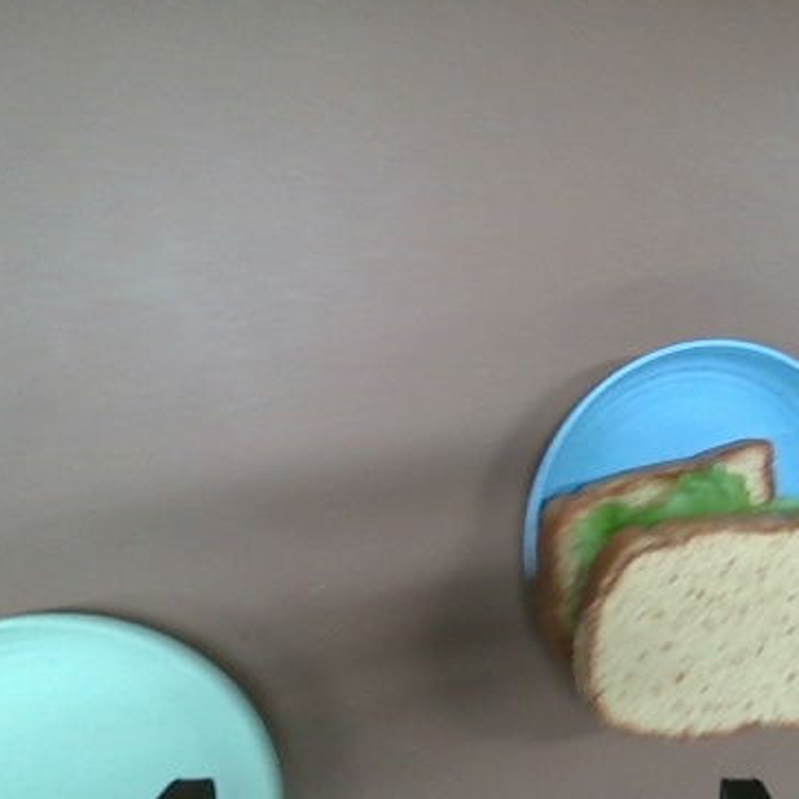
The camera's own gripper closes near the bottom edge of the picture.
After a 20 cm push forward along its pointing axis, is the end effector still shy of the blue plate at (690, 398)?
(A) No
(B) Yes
B
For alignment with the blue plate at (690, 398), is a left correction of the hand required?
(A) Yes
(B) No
B
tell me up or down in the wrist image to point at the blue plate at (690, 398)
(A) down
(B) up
B
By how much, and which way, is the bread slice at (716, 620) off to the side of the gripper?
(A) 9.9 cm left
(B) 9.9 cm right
B
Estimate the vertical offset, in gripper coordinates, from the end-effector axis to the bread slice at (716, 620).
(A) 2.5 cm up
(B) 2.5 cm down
B
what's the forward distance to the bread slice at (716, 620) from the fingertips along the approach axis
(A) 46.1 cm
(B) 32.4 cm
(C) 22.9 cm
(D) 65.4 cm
C
